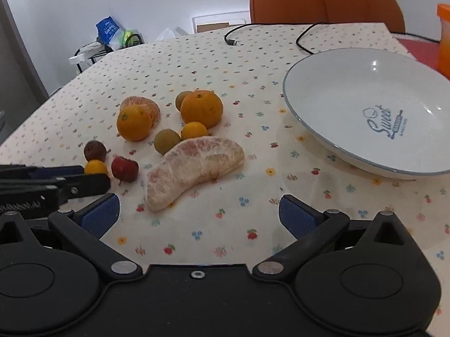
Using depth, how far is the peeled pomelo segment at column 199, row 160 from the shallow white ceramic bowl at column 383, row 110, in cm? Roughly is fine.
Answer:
20 centimetres
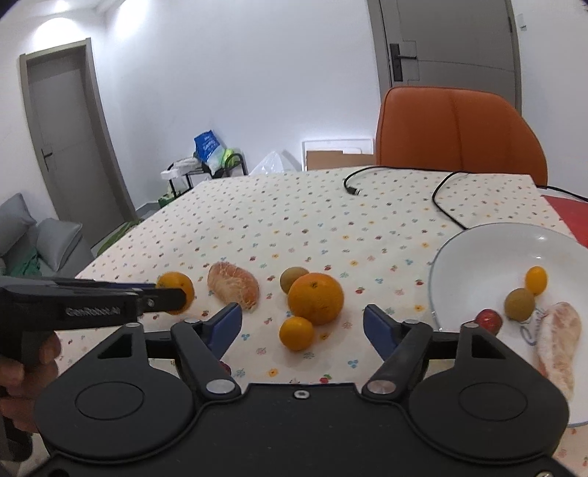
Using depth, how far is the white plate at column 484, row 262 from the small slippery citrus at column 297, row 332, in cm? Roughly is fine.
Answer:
18 centimetres
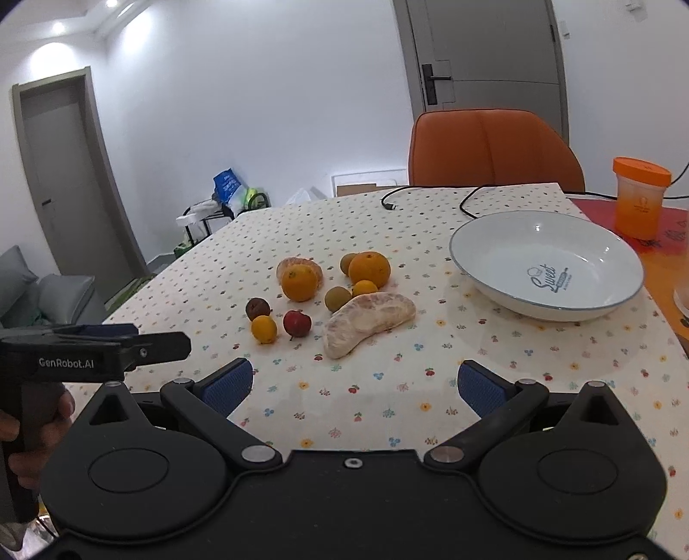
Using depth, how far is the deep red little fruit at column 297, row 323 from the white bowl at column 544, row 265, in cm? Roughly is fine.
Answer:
27 centimetres
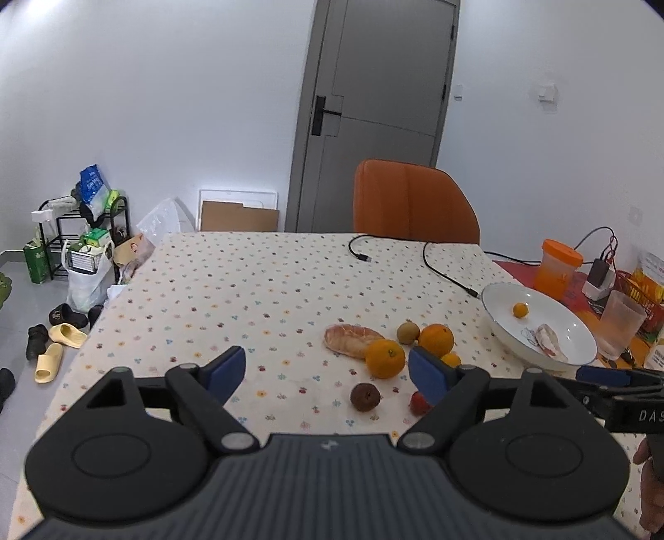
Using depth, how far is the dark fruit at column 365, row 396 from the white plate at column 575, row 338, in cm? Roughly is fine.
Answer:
37 centimetres
